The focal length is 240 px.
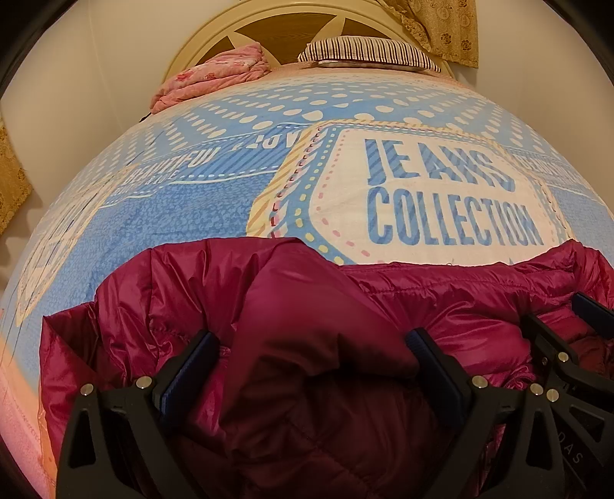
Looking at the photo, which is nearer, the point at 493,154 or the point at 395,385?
the point at 395,385

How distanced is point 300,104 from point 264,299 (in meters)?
0.397

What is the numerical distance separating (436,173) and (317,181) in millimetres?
113

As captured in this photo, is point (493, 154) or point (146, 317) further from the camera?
point (493, 154)

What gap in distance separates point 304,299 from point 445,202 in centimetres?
15.0

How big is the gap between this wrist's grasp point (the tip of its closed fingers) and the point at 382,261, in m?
0.056

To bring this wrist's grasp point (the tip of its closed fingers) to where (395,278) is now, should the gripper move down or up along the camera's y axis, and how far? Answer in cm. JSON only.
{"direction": "up", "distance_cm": 2.8}

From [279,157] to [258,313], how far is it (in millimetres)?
193

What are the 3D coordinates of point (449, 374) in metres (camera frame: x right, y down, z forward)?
(0.048, 0.038, 0.065)

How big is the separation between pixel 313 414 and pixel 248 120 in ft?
1.295

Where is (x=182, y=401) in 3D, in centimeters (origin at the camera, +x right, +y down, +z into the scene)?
(-4.4, 4.8, 6.3)

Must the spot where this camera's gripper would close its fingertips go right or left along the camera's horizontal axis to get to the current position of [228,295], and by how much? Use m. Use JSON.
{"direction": "left", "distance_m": 0.034}

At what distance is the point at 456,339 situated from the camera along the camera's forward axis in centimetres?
9.0

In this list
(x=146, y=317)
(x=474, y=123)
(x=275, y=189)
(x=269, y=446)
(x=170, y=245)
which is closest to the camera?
(x=269, y=446)

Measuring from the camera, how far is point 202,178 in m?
0.215

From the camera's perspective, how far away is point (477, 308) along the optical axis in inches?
3.63

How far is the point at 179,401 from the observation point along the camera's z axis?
0.202 feet

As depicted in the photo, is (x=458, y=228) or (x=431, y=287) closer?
(x=431, y=287)

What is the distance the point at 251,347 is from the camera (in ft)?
0.212

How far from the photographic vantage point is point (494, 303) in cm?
9.1

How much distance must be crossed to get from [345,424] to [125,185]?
0.381 m

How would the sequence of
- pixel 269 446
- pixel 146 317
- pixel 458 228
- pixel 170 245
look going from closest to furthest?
pixel 269 446
pixel 146 317
pixel 170 245
pixel 458 228

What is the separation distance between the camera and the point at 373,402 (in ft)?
0.233

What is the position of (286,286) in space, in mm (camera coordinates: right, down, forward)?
(-8, 7, 80)

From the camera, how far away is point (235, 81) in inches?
28.18

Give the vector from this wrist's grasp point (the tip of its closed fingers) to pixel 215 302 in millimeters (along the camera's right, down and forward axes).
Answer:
(-40, -19, -35)

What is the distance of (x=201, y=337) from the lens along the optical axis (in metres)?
0.087
